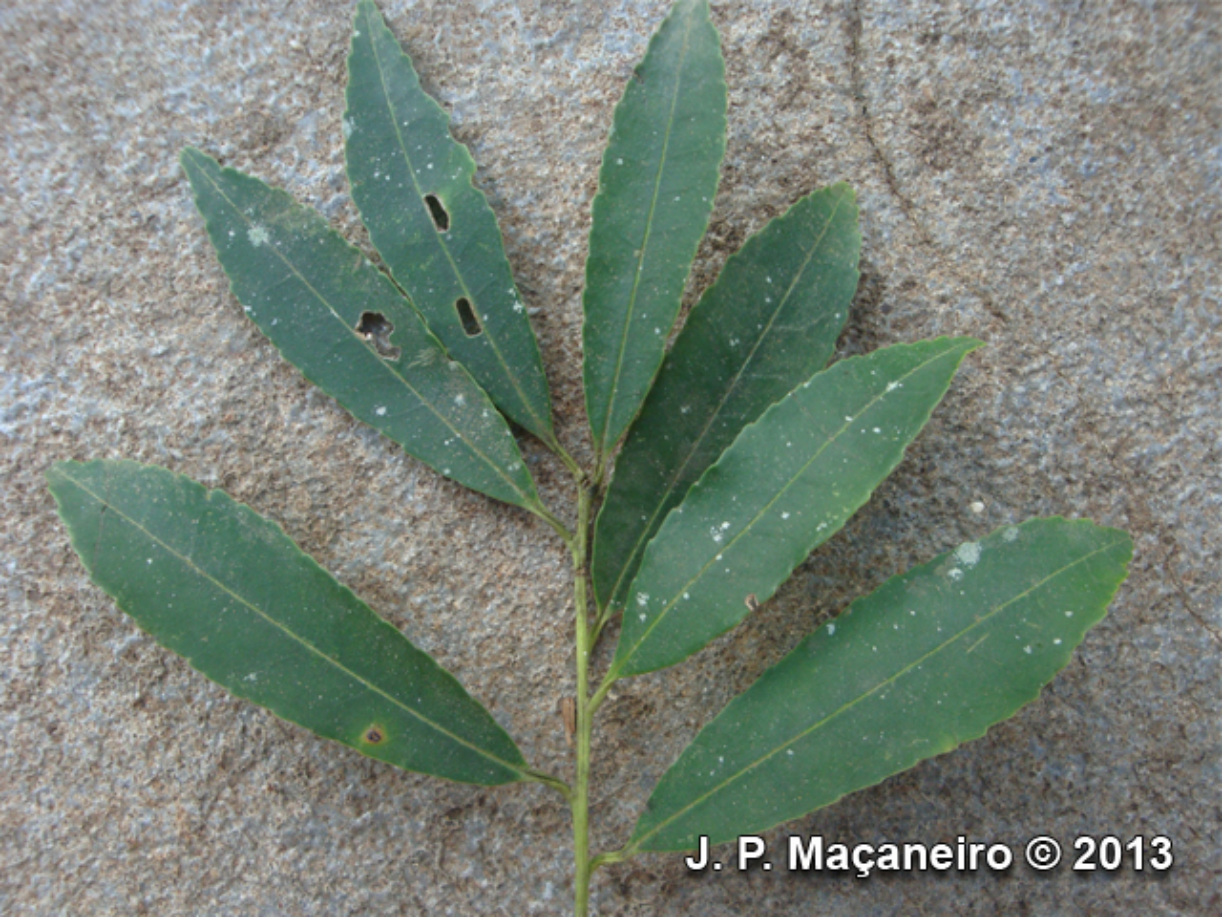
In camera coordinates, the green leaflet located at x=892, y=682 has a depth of 206mm.
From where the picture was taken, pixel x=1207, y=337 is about 237mm away.
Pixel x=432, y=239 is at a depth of 229mm.
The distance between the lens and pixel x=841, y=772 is 206mm.
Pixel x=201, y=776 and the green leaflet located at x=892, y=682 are 124mm apart.
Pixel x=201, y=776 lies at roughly 235mm from the camera.
